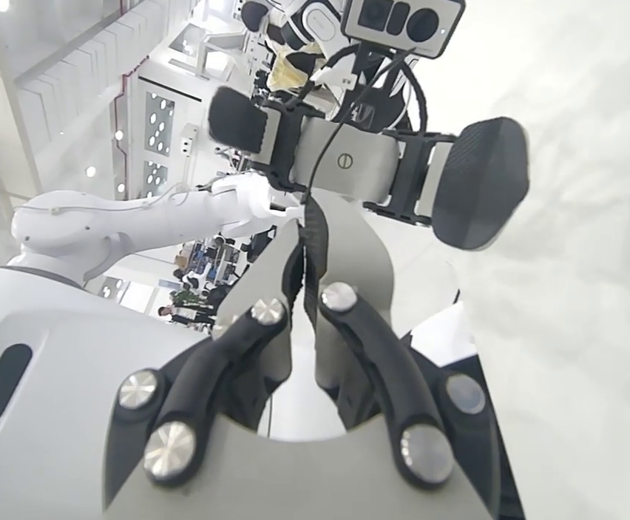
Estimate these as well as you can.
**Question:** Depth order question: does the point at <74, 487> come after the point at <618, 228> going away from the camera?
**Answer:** Yes.

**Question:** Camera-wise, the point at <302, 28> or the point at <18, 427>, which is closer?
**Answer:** The point at <18, 427>.

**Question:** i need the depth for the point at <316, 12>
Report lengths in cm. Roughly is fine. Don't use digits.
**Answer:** One hundred forty-two centimetres.

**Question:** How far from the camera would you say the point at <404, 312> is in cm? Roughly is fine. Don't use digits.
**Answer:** One hundred sixty-three centimetres.

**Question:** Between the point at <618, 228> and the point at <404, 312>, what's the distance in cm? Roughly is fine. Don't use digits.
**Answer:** One hundred forty-eight centimetres.

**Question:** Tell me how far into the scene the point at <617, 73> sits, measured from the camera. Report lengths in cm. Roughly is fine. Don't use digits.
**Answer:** Twenty-one centimetres.

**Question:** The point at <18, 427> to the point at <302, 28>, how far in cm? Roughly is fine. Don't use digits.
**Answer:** One hundred seventy-nine centimetres.

